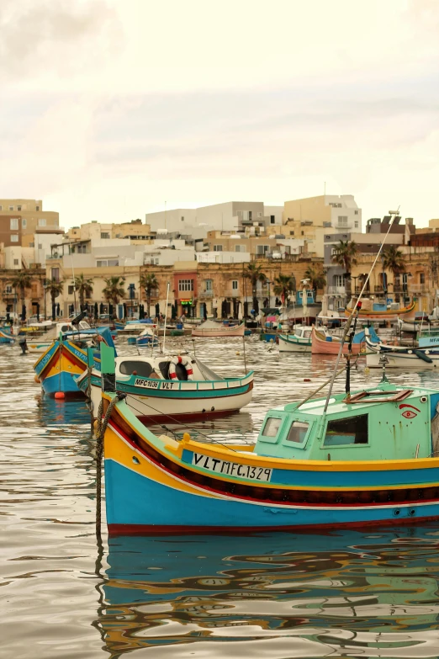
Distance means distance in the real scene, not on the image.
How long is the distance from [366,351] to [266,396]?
22362mm

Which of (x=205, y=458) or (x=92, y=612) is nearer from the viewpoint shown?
(x=92, y=612)

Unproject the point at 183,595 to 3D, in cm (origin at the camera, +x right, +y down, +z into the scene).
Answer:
(-49, 368, 1336)

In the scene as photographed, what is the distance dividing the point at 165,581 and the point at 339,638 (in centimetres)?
319

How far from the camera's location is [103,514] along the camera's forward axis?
18062 mm

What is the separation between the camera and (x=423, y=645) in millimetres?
11414

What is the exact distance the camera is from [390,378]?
50.3 m

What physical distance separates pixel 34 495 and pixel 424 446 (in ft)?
26.3

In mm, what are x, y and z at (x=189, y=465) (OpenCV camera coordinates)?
(-484, 2193, 15625)

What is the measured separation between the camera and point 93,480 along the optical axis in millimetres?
21406

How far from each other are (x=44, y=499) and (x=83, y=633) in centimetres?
765

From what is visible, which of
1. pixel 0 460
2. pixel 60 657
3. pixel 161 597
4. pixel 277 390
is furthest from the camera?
pixel 277 390

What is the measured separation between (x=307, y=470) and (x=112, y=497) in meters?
3.24

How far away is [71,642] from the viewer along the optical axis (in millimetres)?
11703

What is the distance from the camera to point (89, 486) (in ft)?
67.9

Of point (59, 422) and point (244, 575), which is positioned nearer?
point (244, 575)

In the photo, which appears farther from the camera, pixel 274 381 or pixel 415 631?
pixel 274 381

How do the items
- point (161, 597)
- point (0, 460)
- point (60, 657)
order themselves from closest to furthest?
1. point (60, 657)
2. point (161, 597)
3. point (0, 460)

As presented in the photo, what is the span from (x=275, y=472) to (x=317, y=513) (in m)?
1.13

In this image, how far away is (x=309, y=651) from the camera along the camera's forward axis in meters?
11.4

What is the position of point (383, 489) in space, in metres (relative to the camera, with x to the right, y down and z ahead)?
(2.78, 2.70, 16.30)

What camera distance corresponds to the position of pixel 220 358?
223 feet

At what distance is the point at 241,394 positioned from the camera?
108 ft
